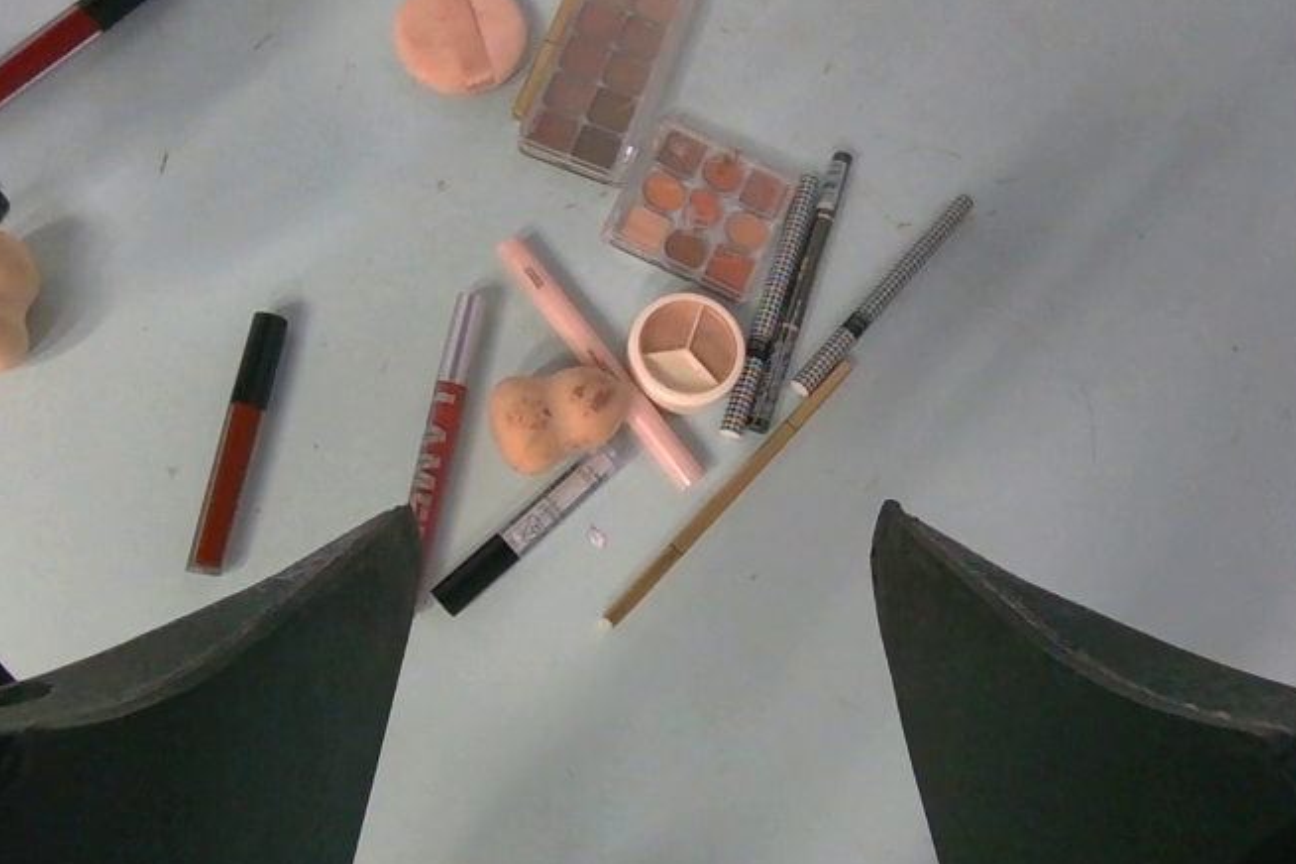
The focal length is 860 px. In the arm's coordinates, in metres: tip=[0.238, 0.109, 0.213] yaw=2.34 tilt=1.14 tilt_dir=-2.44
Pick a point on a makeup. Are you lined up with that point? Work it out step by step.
Makeup: pixel (256, 377)
Spot straight below the gripper: (575, 597)
Offset right in the picture ≈ -0.127 m
Offset up in the picture ≈ 0.083 m
Picture right, in the arm's axes = (cos(yaw), sin(yaw)) = (cos(2.34), sin(2.34)) = (-0.696, 0.718)
Picture up, in the arm's axes = (-sin(yaw), cos(yaw)) = (-0.718, -0.696)
Move = offset right × picture right + offset up × picture up = -0.127 × (-0.696, 0.718) + 0.083 × (-0.718, -0.696) = (0.029, -0.149) m
Target = tip + move = (0.238, 0.109) + (0.029, -0.149) = (0.267, -0.040) m
Distance to move = √(0.029² + (-0.149)²) = 0.152 m
Lined up (within 0.02 m)? 0.152 ≥ 0.02, so no
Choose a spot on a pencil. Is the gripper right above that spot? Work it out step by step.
Pencil: pixel (775, 442)
Spot straight below the gripper: (575, 597)
Offset right in the picture ≈ 0.084 m
Offset up in the picture ≈ 0.065 m
Picture right, in the arm's axes = (cos(yaw), sin(yaw)) = (cos(2.34), sin(2.34)) = (-0.696, 0.718)
Picture up, in the arm's axes = (-sin(yaw), cos(yaw)) = (-0.718, -0.696)
Move = offset right × picture right + offset up × picture up = 0.084 × (-0.696, 0.718) + 0.065 × (-0.718, -0.696) = (-0.105, 0.015) m
Target = tip + move = (0.238, 0.109) + (-0.105, 0.015) = (0.133, 0.124) m
Distance to move = √((-0.105)² + 0.015²) = 0.106 m
Lined up (within 0.02 m)? 0.106 ≥ 0.02, so no
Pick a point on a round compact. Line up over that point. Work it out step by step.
Round compact: pixel (460, 24)
Spot straight below the gripper: (575, 597)
Offset right in the picture ≈ -0.057 m
Offset up in the picture ≈ 0.249 m
Picture right, in the arm's axes = (cos(yaw), sin(yaw)) = (cos(2.34), sin(2.34)) = (-0.696, 0.718)
Picture up, in the arm's axes = (-sin(yaw), cos(yaw)) = (-0.718, -0.696)
Move = offset right × picture right + offset up × picture up = -0.057 × (-0.696, 0.718) + 0.249 × (-0.718, -0.696) = (-0.139, -0.214) m
Target = tip + move = (0.238, 0.109) + (-0.139, -0.214) = (0.099, -0.105) m
Distance to move = √((-0.139)² + (-0.214)²) = 0.255 m
Lined up to begin with (within 0.02 m)? 0.255 ≥ 0.02, so no
